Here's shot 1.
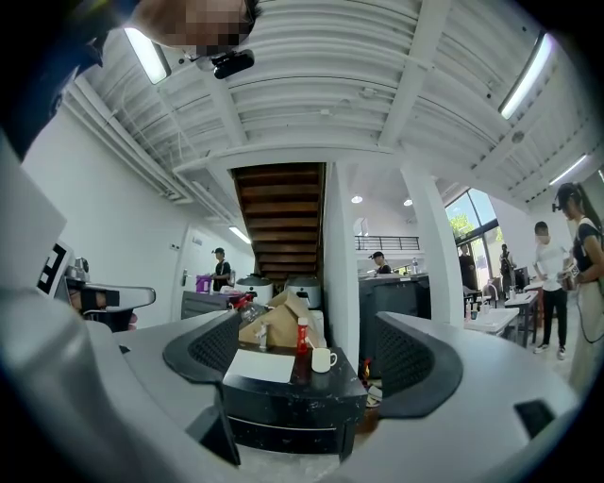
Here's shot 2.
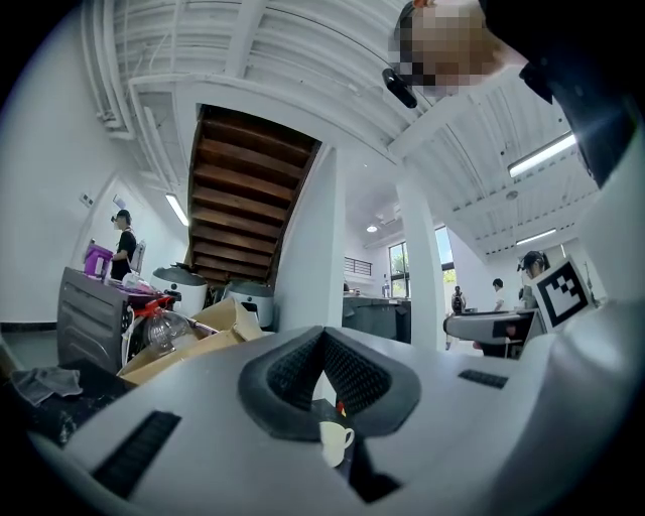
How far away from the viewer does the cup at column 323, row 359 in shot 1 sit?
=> 0.53 m
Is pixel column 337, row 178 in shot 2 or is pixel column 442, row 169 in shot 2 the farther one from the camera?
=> Pixel column 442, row 169 in shot 2
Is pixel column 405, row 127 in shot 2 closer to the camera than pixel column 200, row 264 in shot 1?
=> Yes
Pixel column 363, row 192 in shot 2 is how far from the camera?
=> 3.79 m
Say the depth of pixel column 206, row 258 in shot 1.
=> 2.89 m
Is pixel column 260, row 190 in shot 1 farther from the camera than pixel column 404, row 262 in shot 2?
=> No
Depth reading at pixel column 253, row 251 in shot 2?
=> 2.12 m
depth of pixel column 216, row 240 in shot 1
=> 3.25 m
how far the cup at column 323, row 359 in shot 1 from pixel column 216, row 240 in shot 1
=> 3.57 m
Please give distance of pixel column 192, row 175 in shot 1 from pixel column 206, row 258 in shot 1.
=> 1.90 m
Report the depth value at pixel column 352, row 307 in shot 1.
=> 1.04 m
